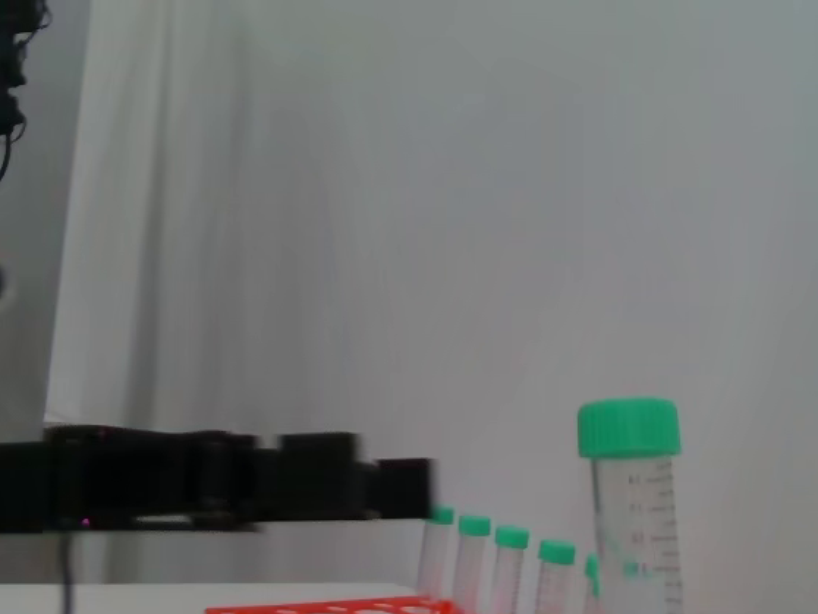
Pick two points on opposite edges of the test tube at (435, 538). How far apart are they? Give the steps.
Actual size ≈ 5.5 cm
Endpoints: (427, 595), (441, 506)
Apparent size = √((441 - 427)² + (595 - 506)²) = 90 px
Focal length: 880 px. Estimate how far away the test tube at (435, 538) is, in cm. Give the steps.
Depth = focal length × actual size / apparent size = 880 × 5.5 / 90 = 53.8 cm
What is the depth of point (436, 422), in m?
0.82
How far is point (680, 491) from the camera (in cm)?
59.9
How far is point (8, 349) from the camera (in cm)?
168.8
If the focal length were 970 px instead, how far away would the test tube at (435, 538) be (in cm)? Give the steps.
Depth = focal length × actual size / apparent size = 970 × 5.5 / 90 = 59.3 cm
